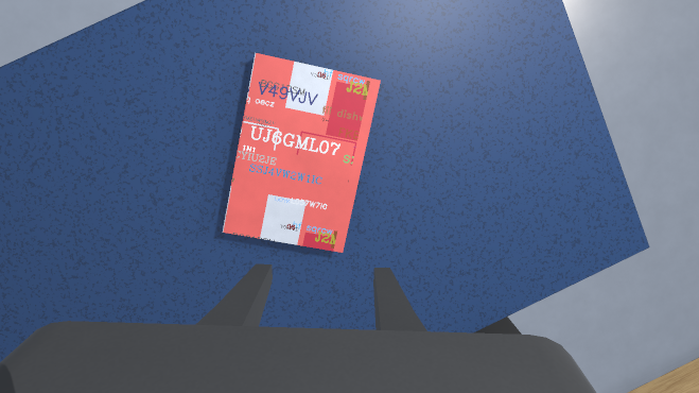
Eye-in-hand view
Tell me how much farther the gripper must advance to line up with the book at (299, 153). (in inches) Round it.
11
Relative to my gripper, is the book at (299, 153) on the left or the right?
left
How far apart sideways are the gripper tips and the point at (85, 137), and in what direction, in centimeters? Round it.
left: 27
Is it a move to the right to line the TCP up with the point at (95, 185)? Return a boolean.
false
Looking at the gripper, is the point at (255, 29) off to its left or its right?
left
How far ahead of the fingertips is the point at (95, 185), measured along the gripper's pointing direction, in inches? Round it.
12
